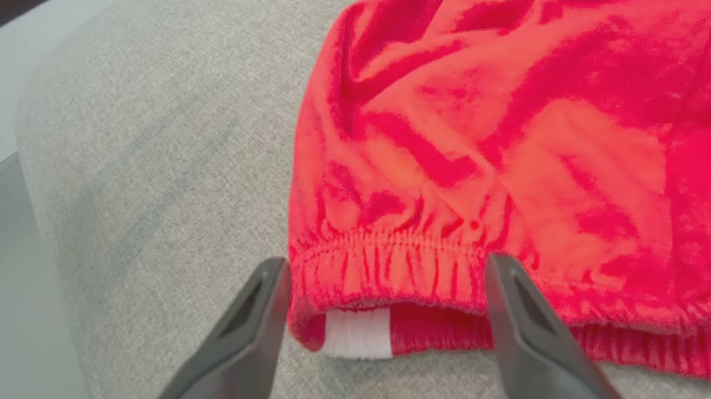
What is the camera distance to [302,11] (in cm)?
27.8

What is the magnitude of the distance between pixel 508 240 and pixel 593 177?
29 mm

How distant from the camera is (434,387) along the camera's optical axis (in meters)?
0.123

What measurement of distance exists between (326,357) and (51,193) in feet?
0.731

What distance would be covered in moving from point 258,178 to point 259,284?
0.110m

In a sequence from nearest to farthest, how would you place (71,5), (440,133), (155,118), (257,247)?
1. (440,133)
2. (257,247)
3. (155,118)
4. (71,5)

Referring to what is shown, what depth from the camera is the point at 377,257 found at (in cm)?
11.7

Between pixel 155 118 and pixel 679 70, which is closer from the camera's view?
pixel 679 70

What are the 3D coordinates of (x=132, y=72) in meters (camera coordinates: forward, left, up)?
(0.317, 0.139, 0.080)

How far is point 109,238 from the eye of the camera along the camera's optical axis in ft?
0.751

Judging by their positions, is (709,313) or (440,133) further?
(440,133)

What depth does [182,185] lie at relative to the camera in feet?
0.734

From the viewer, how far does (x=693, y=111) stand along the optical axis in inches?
5.22

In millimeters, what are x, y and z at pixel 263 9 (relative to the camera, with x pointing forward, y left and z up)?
(298, 54, 112)

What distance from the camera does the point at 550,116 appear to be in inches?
5.49

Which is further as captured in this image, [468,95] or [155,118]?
[155,118]

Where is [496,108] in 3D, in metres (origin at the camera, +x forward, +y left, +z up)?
(0.140, -0.040, 0.025)

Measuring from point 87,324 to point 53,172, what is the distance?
12.8 centimetres

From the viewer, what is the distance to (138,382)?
0.174m

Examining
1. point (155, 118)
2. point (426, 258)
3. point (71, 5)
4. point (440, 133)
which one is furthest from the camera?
point (71, 5)

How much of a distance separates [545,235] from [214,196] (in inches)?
5.37

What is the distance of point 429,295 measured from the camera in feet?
0.362

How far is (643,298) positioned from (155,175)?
0.686 feet
